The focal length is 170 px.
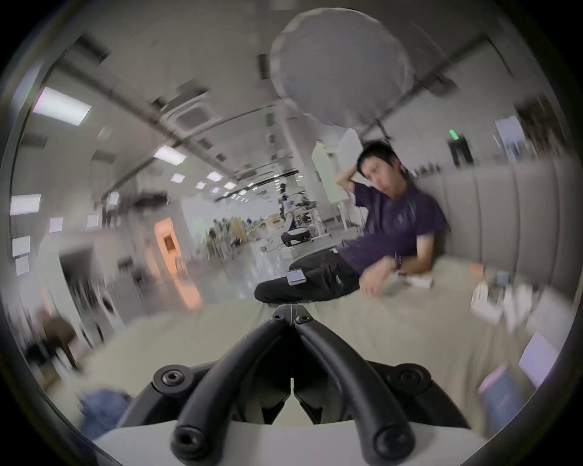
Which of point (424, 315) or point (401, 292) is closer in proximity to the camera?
point (424, 315)

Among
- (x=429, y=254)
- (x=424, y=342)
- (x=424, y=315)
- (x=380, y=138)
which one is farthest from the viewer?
(x=380, y=138)

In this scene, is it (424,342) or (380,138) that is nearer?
(424,342)

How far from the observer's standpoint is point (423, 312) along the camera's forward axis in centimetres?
54.4

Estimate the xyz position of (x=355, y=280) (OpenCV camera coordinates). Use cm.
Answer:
(32.3, 24.0, 81.4)

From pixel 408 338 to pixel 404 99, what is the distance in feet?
3.871

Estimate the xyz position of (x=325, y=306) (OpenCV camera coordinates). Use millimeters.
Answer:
(155, 329, 723)

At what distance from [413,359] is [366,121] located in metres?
1.245

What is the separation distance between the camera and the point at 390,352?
0.396 metres

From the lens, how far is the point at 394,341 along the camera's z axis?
441 mm

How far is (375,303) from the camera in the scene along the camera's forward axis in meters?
0.693

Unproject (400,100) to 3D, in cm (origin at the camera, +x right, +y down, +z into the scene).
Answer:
(63.0, -76.6, 66.5)

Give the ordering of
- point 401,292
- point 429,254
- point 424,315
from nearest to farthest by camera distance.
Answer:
point 424,315 → point 429,254 → point 401,292

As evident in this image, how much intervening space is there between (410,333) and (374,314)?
7.39 inches

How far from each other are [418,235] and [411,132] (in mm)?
668

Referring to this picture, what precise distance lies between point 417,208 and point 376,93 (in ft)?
2.313

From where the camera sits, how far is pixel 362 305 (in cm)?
70.4

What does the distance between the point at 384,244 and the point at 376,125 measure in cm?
76.4

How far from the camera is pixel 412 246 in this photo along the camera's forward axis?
27.40 inches

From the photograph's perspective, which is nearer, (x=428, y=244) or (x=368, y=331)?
(x=368, y=331)

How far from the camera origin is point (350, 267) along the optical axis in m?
0.855

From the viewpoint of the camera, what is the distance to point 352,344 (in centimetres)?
47.2

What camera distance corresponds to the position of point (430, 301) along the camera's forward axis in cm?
58.2
